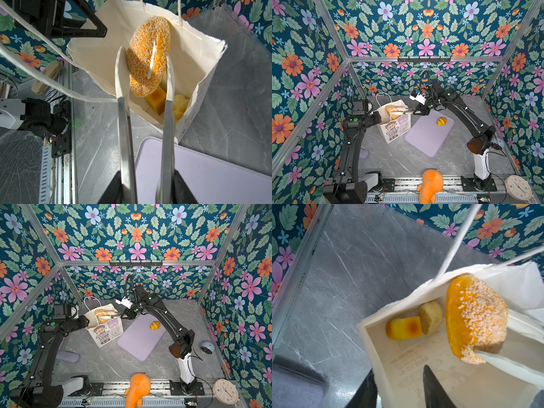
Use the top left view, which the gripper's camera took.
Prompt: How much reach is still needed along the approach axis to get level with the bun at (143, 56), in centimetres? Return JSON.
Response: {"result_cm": 10.4}

